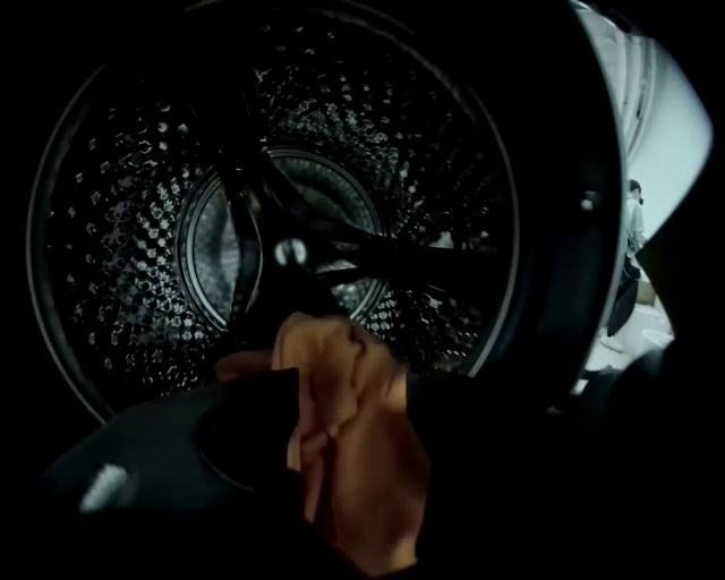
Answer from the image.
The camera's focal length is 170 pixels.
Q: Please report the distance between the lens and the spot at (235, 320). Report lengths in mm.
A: Approx. 365 mm
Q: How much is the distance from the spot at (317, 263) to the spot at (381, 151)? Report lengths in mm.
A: Approx. 295 mm
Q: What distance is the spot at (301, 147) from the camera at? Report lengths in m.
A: Approx. 0.319 m
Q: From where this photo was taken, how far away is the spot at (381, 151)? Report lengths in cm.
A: Approx. 27.5 cm
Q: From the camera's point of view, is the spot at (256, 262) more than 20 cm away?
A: Yep
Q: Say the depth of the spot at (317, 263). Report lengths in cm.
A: Approx. 43.5 cm
